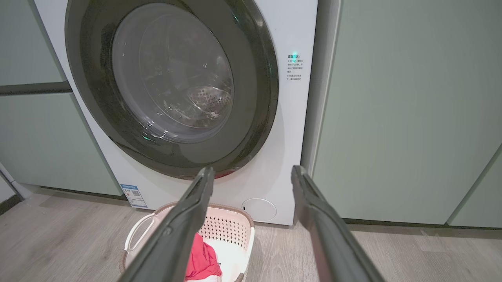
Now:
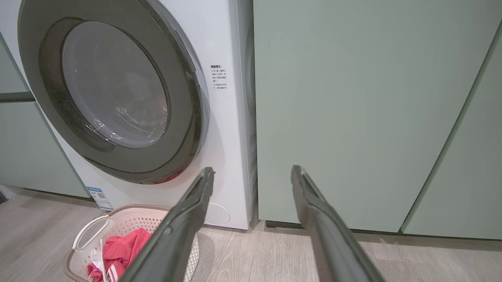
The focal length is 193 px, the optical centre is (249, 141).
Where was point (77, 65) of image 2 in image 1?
[127, 53]
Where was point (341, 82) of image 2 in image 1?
[420, 76]
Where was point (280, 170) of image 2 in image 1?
[340, 165]
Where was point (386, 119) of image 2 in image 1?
[457, 113]
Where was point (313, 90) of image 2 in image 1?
[391, 83]
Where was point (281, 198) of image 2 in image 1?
[335, 193]
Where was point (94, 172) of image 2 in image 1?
[132, 168]
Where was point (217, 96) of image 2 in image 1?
[289, 88]
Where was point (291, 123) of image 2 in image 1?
[361, 117]
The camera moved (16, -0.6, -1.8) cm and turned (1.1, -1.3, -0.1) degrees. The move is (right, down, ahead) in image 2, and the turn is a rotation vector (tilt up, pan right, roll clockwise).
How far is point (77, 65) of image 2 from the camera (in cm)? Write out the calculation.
Same point in image 1: (127, 53)
Lens distortion: too large to triangulate
Depth: about 46.8 cm
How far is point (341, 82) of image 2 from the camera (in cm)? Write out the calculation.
Same point in image 1: (420, 76)
Lens distortion: too large to triangulate
Depth: about 36.9 cm
